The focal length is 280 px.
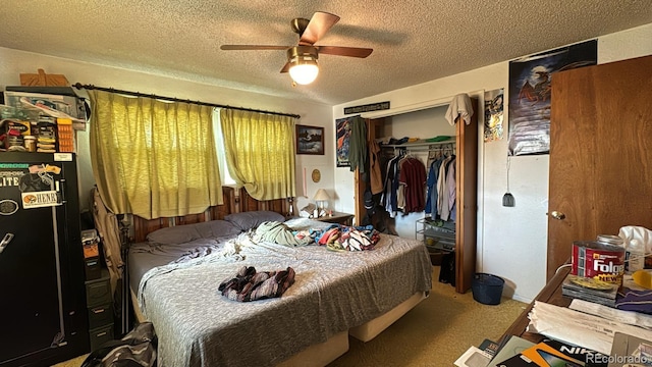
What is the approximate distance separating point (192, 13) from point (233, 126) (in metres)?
1.71

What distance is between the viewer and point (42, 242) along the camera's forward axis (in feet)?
6.61

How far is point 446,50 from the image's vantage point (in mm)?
2486

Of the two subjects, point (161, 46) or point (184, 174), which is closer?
point (161, 46)

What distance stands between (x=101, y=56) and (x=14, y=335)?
224 centimetres

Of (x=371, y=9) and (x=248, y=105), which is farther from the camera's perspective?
(x=248, y=105)

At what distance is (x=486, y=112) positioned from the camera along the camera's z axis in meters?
3.02

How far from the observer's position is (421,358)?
206 centimetres

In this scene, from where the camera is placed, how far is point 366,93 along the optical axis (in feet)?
12.8

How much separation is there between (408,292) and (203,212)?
2.38 m

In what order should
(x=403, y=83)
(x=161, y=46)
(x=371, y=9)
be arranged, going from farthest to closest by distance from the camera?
(x=403, y=83) → (x=161, y=46) → (x=371, y=9)

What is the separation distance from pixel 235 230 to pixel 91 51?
6.82 feet

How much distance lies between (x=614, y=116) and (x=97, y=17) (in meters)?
3.35

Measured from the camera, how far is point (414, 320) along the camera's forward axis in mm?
2561

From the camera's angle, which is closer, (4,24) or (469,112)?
(4,24)

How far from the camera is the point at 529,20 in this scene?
79.5 inches

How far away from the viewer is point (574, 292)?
0.95m

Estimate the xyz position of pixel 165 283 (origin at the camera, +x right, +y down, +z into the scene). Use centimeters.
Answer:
(-102, 64, 178)

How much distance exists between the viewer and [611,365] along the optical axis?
1.98ft

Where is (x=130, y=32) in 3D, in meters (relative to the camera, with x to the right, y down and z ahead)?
(-1.42, -1.10, 2.04)

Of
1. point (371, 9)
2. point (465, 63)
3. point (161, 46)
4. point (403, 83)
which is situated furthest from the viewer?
point (403, 83)

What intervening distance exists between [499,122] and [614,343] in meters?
2.71

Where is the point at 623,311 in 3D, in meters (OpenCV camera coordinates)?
(0.88, 0.38, 0.83)
